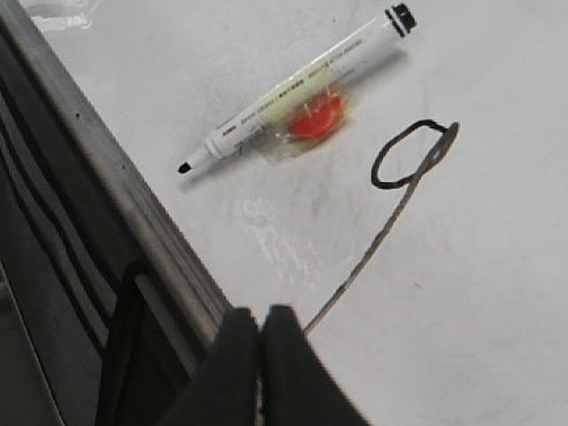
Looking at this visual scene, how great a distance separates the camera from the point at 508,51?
0.971 ft

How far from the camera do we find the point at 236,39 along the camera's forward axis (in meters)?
0.378

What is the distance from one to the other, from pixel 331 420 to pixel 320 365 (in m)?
0.014

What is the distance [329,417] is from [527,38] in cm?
26.2

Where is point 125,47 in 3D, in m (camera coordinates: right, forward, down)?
(-0.106, 0.421, -0.110)

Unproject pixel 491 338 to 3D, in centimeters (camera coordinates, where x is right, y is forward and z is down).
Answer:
(7.9, 25.4, 4.8)

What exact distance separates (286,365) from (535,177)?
0.210 metres

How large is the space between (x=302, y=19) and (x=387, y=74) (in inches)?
2.79

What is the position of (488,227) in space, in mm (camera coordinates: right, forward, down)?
(85, 270, 6)

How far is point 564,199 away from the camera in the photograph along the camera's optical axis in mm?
261

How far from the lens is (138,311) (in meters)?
0.434

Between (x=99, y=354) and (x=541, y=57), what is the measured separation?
434 mm

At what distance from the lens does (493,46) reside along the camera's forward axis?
30.0cm

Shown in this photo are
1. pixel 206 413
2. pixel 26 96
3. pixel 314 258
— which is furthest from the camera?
pixel 26 96

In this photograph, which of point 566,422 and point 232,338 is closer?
point 232,338

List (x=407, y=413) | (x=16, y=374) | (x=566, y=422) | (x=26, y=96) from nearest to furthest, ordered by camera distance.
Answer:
(x=566, y=422) → (x=407, y=413) → (x=26, y=96) → (x=16, y=374)

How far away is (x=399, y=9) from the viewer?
1.034 feet

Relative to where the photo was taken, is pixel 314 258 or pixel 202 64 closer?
pixel 314 258

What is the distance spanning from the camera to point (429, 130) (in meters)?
0.300

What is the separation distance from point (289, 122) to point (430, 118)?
71 mm

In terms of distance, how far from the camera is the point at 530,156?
0.274 metres

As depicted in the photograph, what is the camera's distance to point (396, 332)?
0.271m
